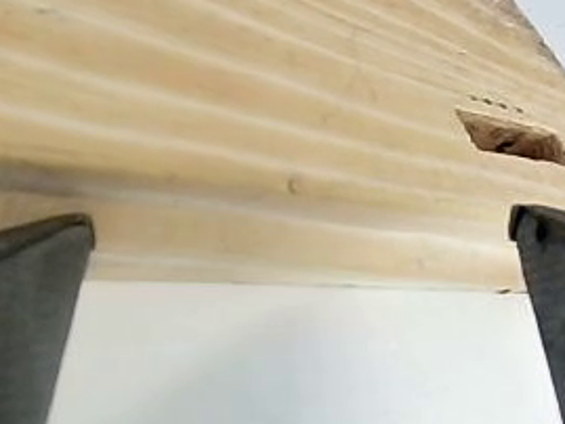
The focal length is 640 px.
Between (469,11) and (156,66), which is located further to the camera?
(469,11)

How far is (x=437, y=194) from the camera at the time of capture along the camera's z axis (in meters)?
0.133

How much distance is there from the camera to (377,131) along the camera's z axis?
0.136 meters

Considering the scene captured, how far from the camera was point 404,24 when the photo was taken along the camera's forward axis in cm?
17.8

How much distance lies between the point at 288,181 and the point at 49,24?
48 millimetres

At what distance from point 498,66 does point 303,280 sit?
3.99 inches

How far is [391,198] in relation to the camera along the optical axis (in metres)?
0.125

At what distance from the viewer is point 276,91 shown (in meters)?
0.126

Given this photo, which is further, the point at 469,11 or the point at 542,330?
the point at 469,11

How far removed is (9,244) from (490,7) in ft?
0.644

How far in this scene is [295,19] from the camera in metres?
0.147

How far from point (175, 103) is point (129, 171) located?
1.8 centimetres

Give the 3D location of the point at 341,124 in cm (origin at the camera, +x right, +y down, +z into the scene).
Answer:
(1.2, -1.8, 13.0)

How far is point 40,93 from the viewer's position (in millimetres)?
97

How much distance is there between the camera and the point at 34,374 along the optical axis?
86 millimetres

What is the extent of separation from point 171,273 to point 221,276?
0.011m

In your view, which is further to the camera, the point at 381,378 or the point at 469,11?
the point at 469,11

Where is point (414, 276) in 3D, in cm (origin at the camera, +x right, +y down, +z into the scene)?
(3.2, 1.5, 15.4)

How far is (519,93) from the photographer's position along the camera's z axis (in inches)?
7.36

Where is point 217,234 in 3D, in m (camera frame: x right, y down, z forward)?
(-0.012, 0.004, 0.118)

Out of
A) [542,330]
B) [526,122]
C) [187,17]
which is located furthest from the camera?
[526,122]

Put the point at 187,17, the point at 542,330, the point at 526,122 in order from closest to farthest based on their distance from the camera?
the point at 542,330 → the point at 187,17 → the point at 526,122
